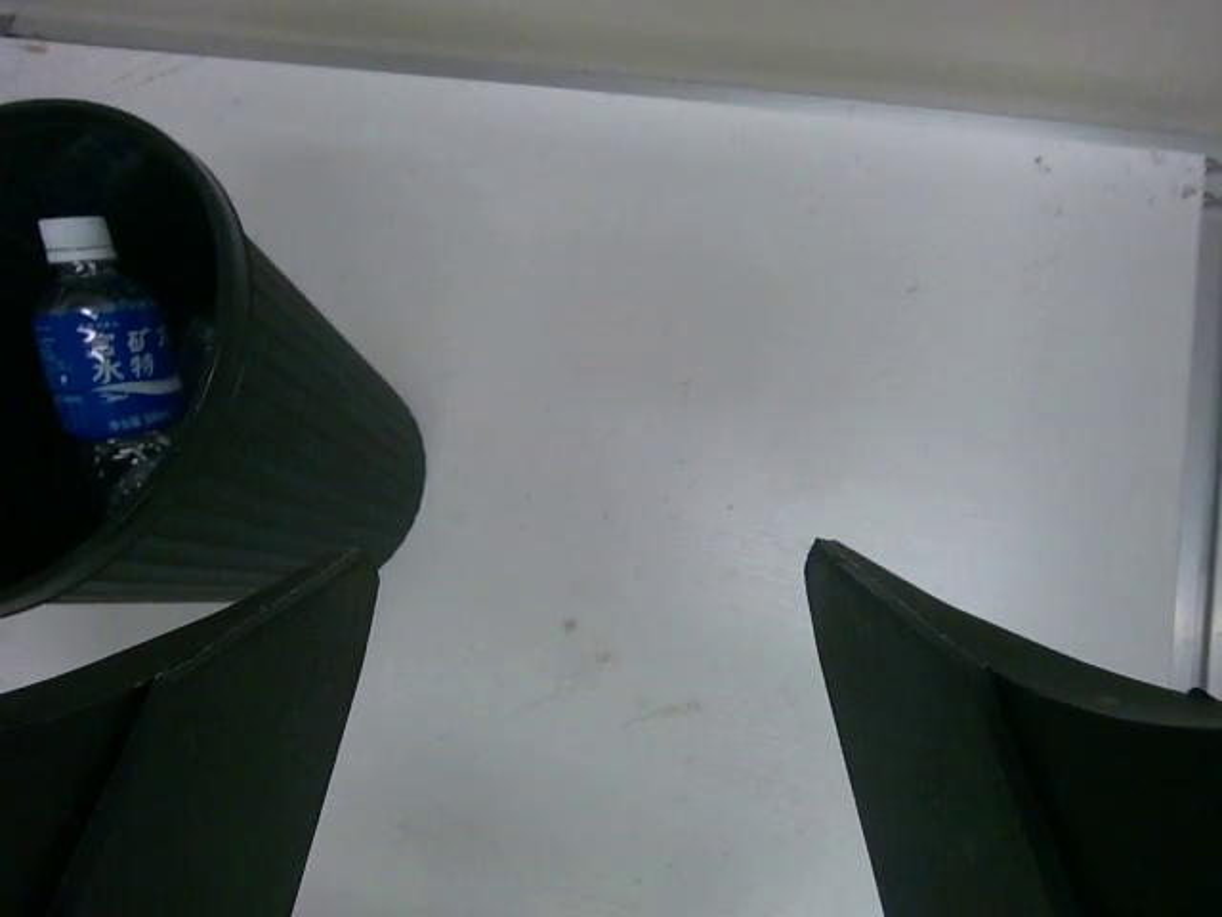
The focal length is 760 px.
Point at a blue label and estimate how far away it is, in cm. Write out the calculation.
Pixel: (107, 362)
Opposite edges: (96, 311), (127, 435)
Apparent size = √((127 - 96)² + (435 - 311)²) = 128 px
True size ≈ 6.7 cm
Distance = focal length × true size / apparent size = 760 × 6.7 / 128 = 39.8 cm
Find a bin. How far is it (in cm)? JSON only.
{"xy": [235, 505], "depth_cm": 32.4}
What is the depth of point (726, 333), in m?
0.56
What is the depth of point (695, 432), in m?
0.54
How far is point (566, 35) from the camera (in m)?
0.61
